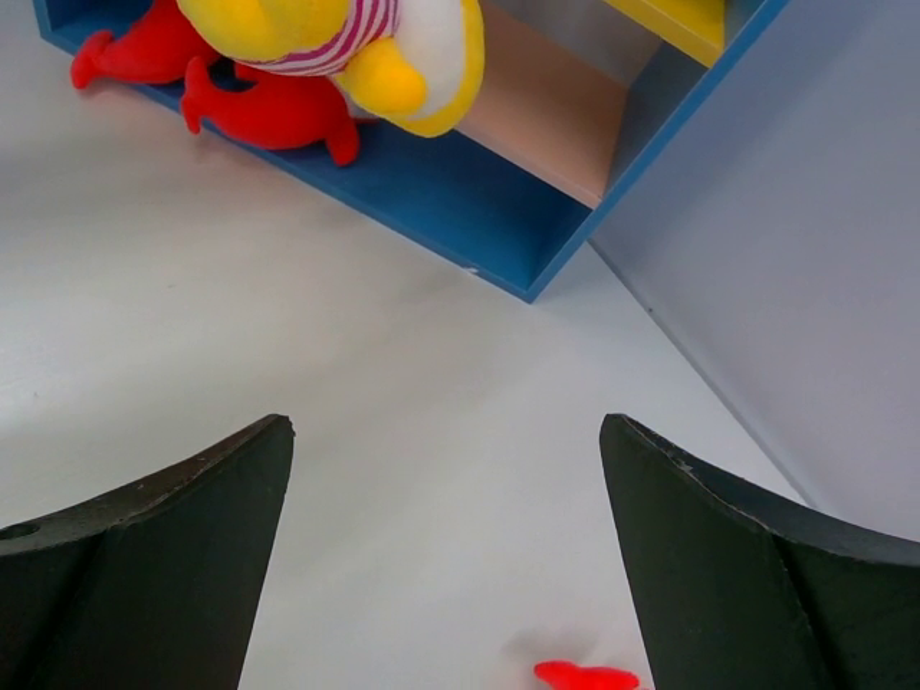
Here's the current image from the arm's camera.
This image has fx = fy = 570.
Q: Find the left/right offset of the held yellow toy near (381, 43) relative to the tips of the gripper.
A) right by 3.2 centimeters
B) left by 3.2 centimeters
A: B) left by 3.2 centimeters
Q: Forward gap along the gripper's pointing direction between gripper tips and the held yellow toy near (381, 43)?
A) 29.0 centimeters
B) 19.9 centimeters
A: B) 19.9 centimeters
